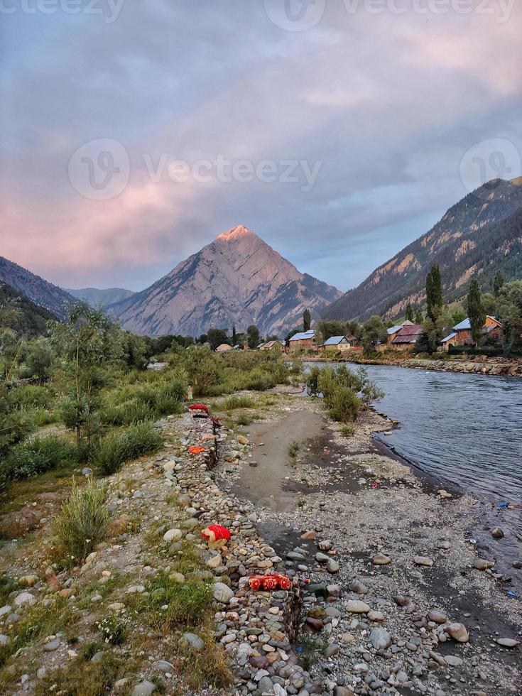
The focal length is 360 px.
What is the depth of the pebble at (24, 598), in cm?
543.4
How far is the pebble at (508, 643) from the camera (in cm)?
541.8
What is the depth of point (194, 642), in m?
4.406
